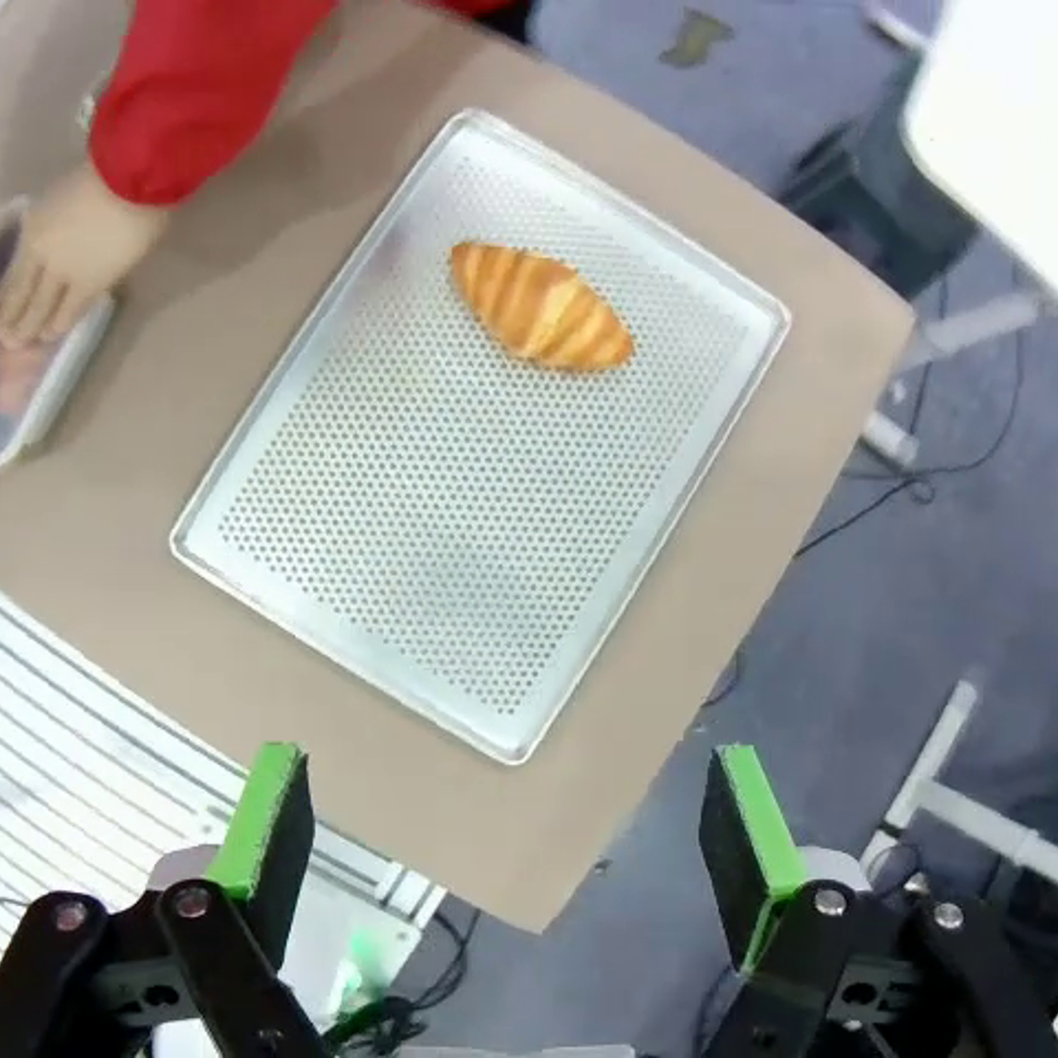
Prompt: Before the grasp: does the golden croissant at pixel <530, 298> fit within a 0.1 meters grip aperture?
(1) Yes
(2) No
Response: (1)

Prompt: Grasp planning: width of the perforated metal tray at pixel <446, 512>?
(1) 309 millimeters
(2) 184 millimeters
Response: (1)

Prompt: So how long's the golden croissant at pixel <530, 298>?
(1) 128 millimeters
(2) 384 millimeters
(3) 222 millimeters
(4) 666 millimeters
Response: (1)

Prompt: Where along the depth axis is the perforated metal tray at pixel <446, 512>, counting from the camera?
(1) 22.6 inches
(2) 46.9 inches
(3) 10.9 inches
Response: (1)

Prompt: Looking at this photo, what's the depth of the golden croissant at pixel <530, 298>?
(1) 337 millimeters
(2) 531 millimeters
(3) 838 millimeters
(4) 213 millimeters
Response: (2)

